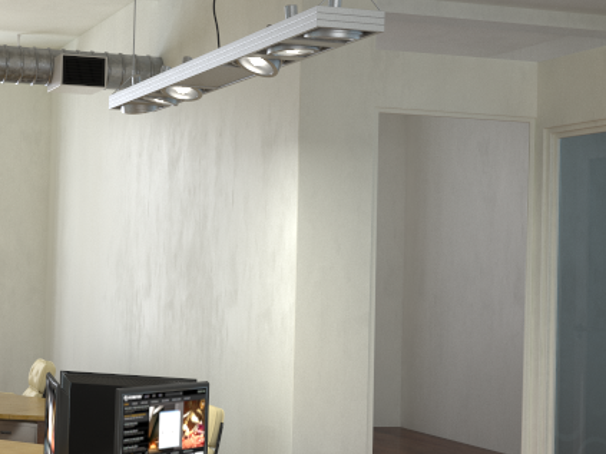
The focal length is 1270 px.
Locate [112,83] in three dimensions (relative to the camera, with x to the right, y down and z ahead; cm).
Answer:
(-164, -125, 1095)

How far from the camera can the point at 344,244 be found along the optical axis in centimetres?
866

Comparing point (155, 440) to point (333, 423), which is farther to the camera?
point (333, 423)

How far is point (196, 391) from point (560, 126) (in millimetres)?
3576

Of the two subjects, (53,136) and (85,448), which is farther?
(53,136)

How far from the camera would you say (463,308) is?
15.5m

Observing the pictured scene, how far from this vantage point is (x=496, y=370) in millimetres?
14831

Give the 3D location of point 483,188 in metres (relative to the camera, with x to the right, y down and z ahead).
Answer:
(2.00, -0.44, 15.20)

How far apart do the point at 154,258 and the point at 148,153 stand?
3.20 feet

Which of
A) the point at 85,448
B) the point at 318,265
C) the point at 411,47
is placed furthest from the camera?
the point at 411,47

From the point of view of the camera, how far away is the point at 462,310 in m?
15.5

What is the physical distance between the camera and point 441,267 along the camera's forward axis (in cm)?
1593

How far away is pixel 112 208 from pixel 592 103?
5.19 m

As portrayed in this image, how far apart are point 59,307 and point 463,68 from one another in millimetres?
6619

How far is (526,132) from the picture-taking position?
47.6 ft

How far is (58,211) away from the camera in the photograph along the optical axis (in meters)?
14.3

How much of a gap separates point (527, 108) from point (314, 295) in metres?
2.06

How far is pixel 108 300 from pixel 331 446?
4.39 metres

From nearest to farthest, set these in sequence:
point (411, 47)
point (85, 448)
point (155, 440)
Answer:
point (155, 440) → point (85, 448) → point (411, 47)

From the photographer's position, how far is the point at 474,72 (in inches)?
358

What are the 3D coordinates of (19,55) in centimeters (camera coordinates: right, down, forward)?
(-238, -146, 1055)

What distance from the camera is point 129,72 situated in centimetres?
1096

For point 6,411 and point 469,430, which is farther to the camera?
point 469,430
